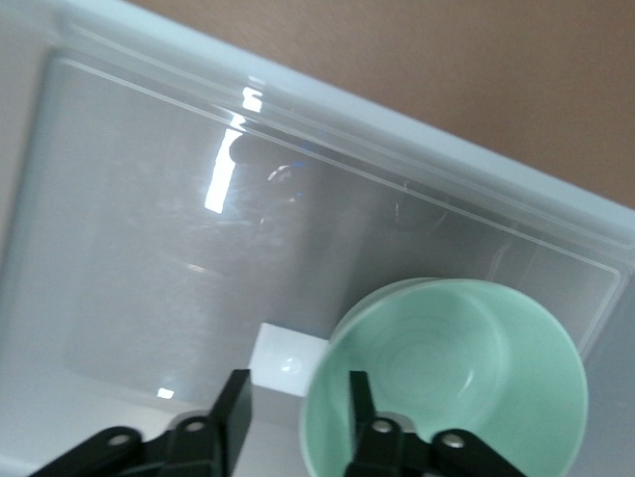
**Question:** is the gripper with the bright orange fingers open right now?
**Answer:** The gripper fingers are black, not orange, and they're apart.

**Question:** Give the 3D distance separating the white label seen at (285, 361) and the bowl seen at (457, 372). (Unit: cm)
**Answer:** About 9.3 cm

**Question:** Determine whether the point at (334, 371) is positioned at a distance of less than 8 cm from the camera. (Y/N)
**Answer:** N

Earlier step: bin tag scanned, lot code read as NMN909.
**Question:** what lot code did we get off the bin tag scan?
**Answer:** NMN909

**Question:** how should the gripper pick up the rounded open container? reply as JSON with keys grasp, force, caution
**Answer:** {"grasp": "pinch the rim with one finger inside and one outside", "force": "light to moderate", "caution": "lift straight up and avoid knocking the bin wall"}

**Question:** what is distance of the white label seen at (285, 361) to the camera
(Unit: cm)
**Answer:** About 21.1 cm

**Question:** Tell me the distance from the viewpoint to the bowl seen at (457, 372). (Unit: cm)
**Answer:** About 21.7 cm

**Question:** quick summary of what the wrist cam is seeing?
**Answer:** A black two-fingered gripper is over a translucent plastic bin on a brown surface, with a mint green bowl or cup and a small white rectangular piece in view.

